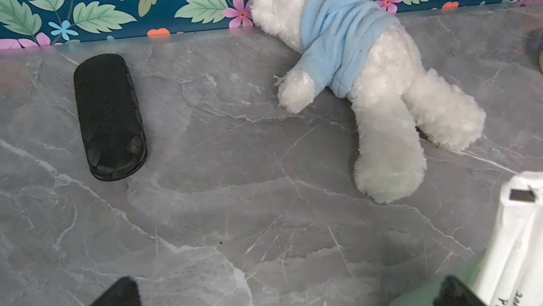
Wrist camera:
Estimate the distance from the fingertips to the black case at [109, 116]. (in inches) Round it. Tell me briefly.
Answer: approx 13 inches
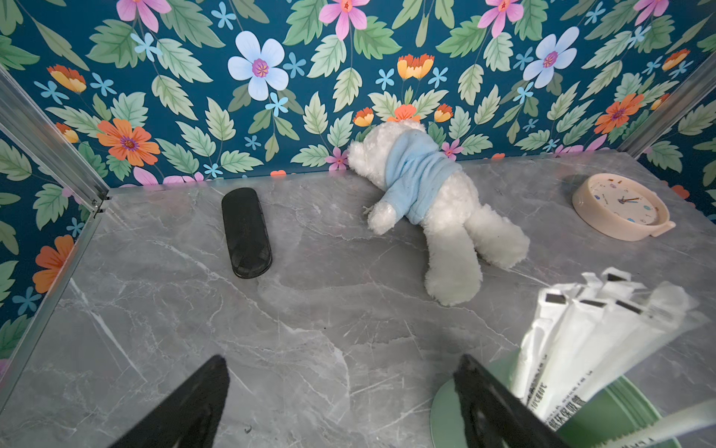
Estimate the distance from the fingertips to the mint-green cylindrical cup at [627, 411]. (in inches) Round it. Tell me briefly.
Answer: approx 9 inches
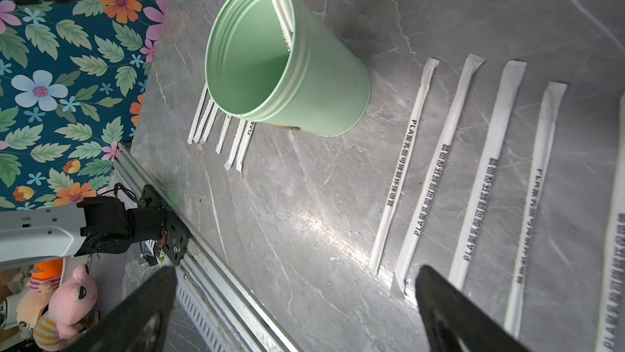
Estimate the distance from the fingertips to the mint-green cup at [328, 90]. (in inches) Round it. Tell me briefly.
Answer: approx 6 inches
